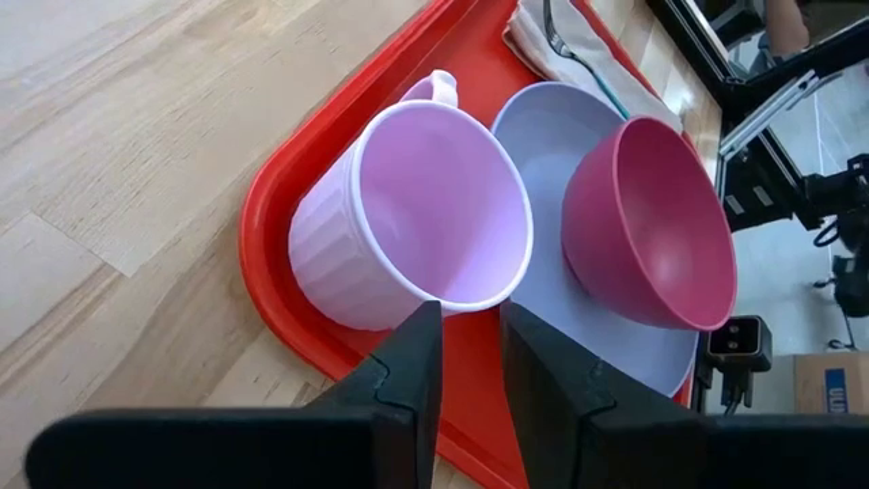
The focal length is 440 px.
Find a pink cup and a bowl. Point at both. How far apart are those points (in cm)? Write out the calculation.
Pink cup: pixel (412, 235), depth ≈ 25.0 cm
Bowl: pixel (653, 175), depth ≈ 34.8 cm
Offset in the image plane ≈ 19.3 cm
Depth offset = 34.8 − 25.0 = 9.8 cm
Straight-line distance = √(offset in the image plane² + depth offset²) = √(19.3² + 9.8²) = 21.6 cm
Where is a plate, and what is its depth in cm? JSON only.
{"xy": [553, 121], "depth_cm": 35.7}
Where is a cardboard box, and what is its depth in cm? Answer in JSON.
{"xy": [831, 374], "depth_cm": 268.7}
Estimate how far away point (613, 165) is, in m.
0.260
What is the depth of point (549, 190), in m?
0.353
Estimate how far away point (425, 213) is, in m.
0.241
